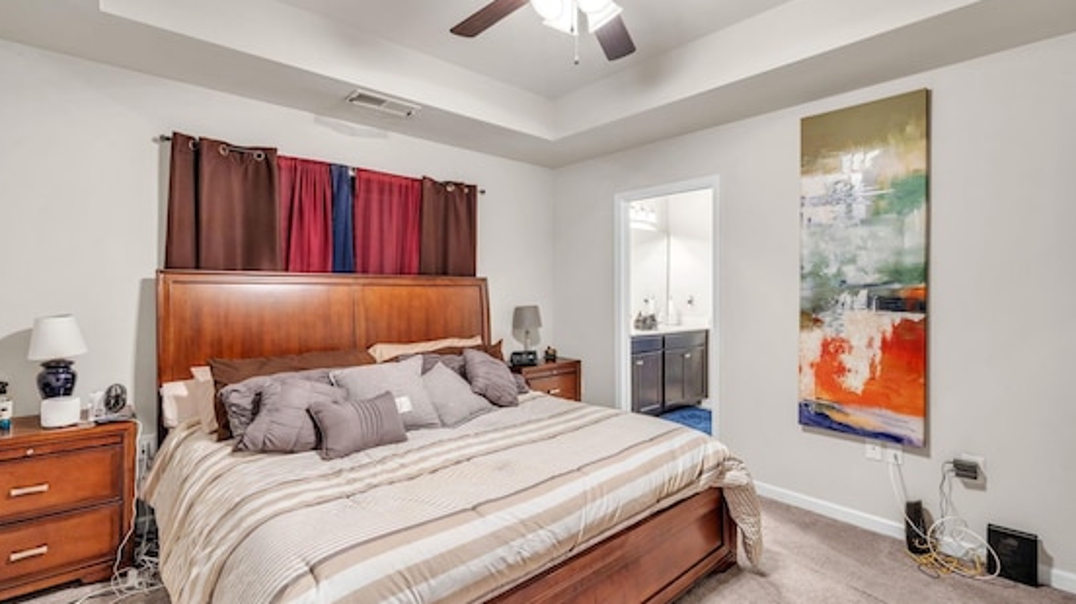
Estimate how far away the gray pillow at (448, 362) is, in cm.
317.2
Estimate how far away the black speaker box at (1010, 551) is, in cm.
240.4
